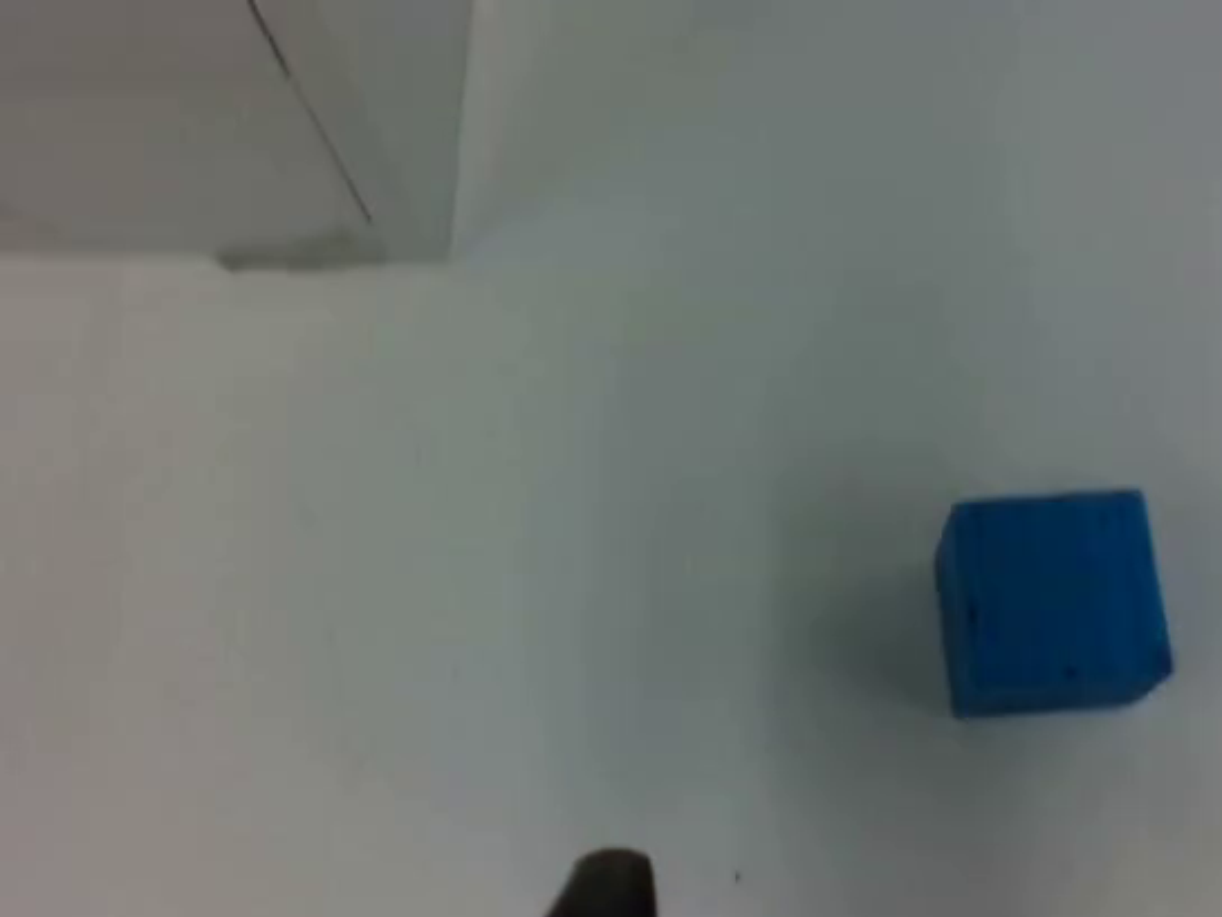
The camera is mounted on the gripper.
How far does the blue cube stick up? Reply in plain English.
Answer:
It's 5.1 cm tall.
